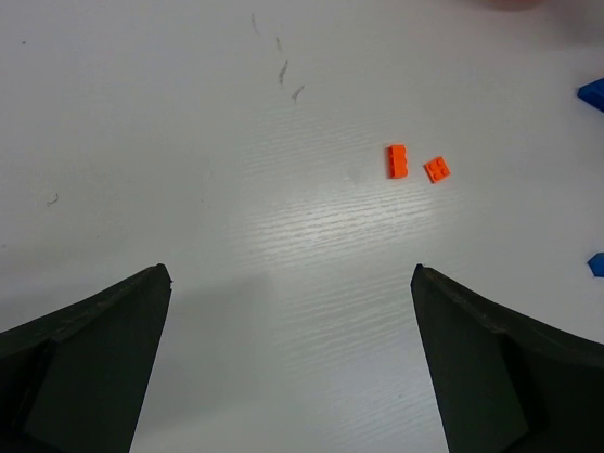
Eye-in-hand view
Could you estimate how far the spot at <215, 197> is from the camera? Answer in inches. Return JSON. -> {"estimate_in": 11.0}
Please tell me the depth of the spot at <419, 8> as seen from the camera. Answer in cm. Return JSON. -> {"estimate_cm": 32.9}
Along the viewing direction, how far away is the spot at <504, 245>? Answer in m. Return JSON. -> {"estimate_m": 0.334}
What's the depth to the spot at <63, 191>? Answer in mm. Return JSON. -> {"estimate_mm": 256}
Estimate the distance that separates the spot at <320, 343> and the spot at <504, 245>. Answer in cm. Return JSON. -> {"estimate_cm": 16.8}
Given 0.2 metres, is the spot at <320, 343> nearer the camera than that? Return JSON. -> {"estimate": false}
